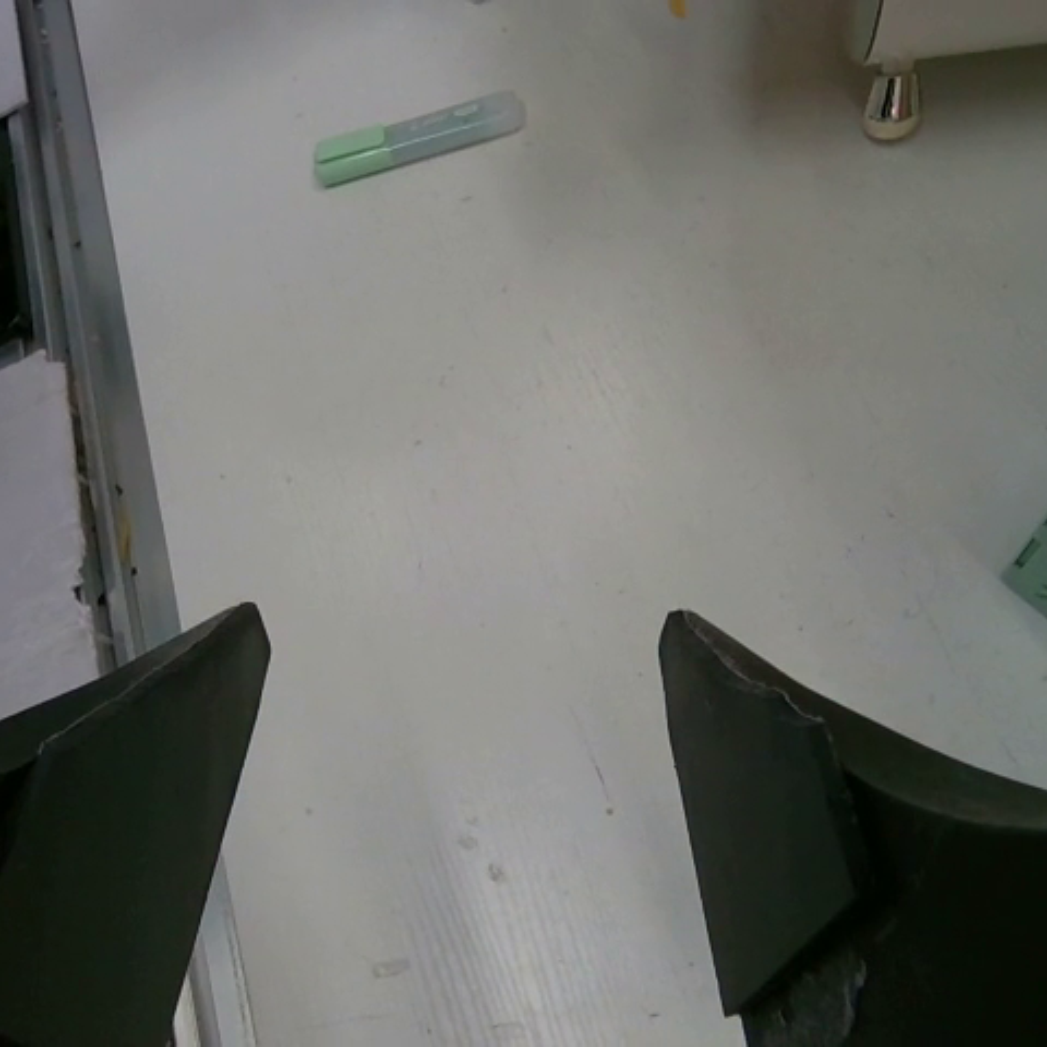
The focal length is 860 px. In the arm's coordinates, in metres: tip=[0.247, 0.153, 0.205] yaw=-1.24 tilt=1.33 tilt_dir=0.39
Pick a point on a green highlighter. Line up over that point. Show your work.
Green highlighter: at (369, 151)
Where the gripper would land: (603, 793)
Gap right in the picture ≈ -0.109 m
Gap up in the picture ≈ 0.339 m
Picture right, in the arm's axes = (cos(yaw), sin(yaw)) = (cos(-1.24), sin(-1.24)) = (0.325, -0.946)
Picture up, in the arm's axes = (-sin(yaw), cos(yaw)) = (0.946, 0.325)
Move = gap right · picture right + gap up · picture up = -0.109 · (0.325, -0.946) + 0.339 · (0.946, 0.325) = (0.285, 0.213) m
Target = tip + move = (0.247, 0.153) + (0.285, 0.213) = (0.532, 0.366) m
Length of the move = √(0.285² + 0.213²) = 0.356 m
Lined up before moving (within 0.02 m)? 0.356 ≥ 0.02, so no
